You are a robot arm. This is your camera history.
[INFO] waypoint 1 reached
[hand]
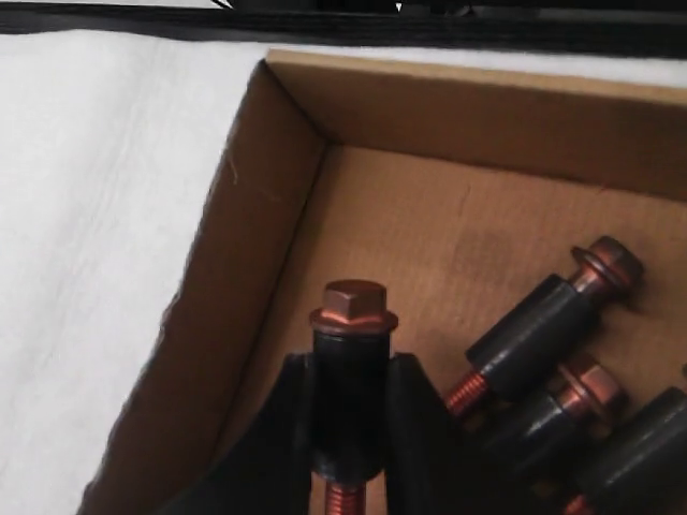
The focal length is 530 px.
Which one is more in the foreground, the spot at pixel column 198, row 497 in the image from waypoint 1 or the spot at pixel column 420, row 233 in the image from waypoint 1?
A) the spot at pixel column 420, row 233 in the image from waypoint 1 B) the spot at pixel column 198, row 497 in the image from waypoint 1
B
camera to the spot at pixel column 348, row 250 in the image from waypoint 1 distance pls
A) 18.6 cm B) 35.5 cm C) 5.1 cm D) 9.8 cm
A
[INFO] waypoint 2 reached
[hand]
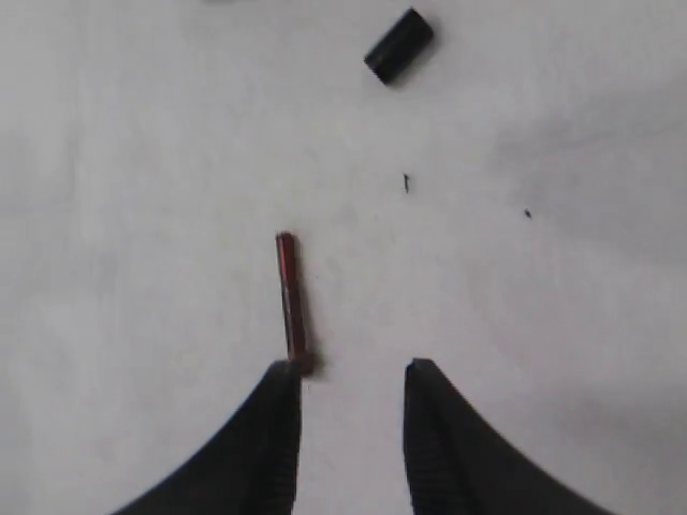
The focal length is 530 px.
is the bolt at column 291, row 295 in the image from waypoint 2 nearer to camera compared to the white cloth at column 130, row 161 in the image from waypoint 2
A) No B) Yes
B
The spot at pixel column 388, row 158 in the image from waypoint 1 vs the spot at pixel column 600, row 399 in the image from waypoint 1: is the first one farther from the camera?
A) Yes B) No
A
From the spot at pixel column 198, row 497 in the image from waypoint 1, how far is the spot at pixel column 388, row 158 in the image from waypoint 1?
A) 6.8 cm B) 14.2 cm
B
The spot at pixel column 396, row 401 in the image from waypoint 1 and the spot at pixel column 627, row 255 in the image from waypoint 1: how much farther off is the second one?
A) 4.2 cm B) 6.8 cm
A
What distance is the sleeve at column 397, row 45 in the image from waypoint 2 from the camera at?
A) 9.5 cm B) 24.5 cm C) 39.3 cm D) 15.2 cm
B
